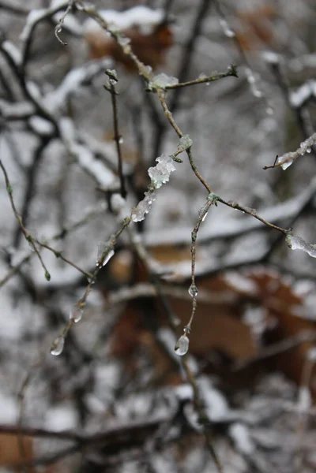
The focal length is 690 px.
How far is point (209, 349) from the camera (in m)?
0.568
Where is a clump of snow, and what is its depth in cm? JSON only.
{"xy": [127, 20], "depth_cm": 49.5}
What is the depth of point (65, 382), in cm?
60.3
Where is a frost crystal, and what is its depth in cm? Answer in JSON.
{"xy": [161, 170], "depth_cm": 29.0}
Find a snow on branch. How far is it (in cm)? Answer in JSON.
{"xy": [84, 155], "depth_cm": 46.7}
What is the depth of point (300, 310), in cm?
55.8
